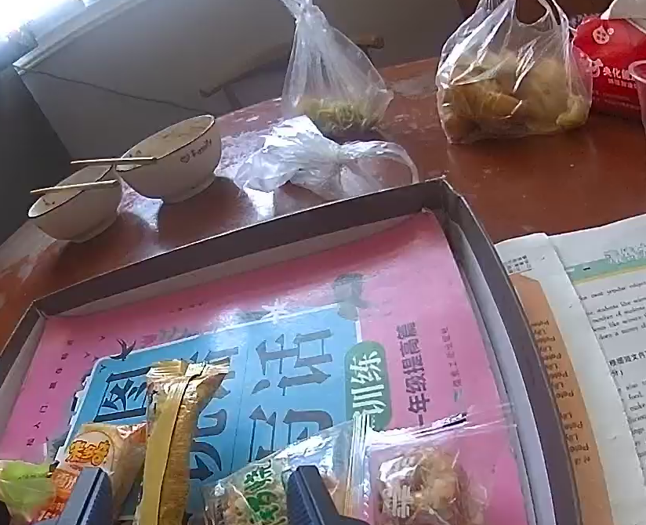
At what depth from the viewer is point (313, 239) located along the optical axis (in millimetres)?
293

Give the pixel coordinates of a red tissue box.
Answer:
(616, 55)

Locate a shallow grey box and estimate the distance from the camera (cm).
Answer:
(507, 293), 19.1 cm

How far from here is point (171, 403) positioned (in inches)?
7.11

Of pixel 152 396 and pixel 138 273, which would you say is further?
pixel 138 273

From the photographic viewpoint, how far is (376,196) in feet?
0.92

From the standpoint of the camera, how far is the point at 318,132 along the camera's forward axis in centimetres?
34.9

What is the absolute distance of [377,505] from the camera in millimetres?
132

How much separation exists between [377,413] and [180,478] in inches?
3.34

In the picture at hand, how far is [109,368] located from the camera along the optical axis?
0.27 metres

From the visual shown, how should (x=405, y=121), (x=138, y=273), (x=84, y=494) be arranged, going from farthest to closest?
(x=405, y=121) → (x=138, y=273) → (x=84, y=494)

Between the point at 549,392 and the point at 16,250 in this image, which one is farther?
the point at 16,250

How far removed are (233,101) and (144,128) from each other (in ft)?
0.90

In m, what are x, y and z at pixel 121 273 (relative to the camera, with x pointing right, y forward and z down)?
(-0.135, 0.307, 0.005)

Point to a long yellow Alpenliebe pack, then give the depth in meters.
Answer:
(174, 481), 0.156 meters

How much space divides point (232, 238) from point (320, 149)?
0.10 metres

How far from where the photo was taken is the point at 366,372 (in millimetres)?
214

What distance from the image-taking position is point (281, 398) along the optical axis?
21.4 cm

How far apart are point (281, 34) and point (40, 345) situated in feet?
3.67

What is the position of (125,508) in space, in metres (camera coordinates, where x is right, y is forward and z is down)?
(-0.085, 0.180, 0.109)
